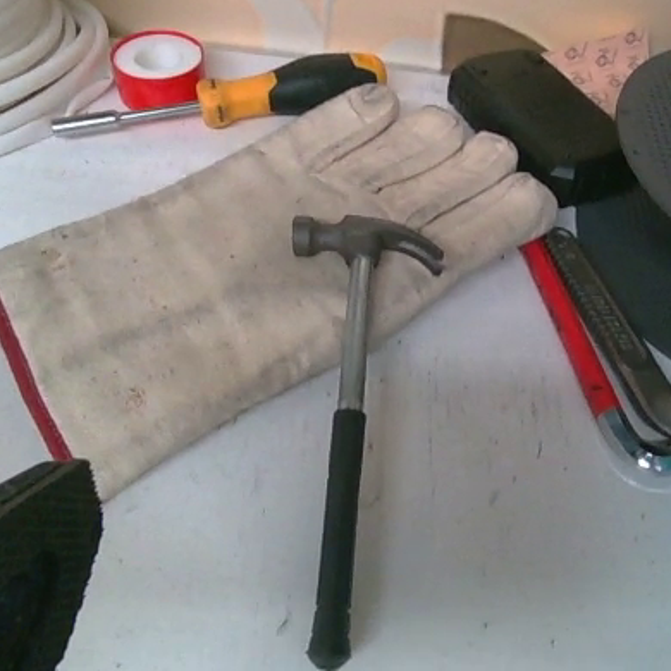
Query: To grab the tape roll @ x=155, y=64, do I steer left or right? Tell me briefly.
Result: Pretty sure it's left.
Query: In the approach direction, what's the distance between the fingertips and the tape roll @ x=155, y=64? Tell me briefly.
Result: About 312 mm along the axis.
